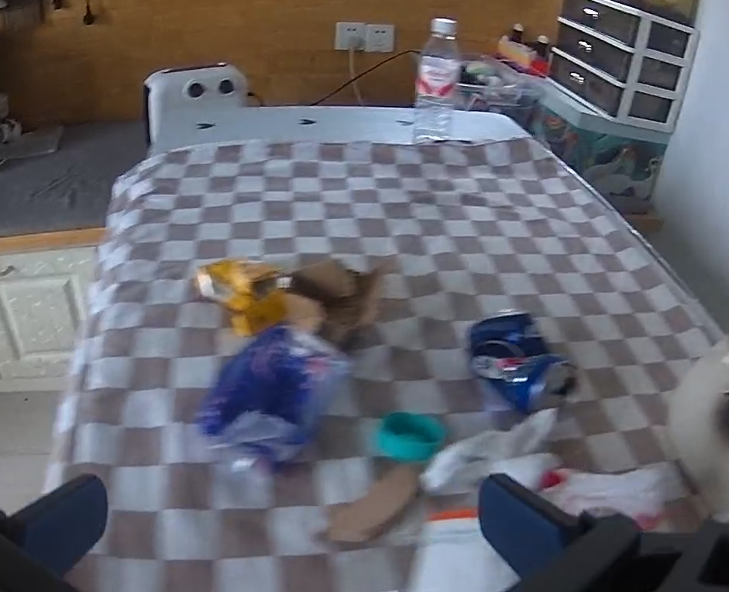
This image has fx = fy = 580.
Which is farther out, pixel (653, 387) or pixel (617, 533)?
pixel (653, 387)
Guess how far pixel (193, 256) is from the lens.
61.3 cm
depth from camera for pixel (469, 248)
68.3 cm
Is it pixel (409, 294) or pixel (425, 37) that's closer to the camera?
pixel (409, 294)
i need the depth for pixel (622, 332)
58.4 cm
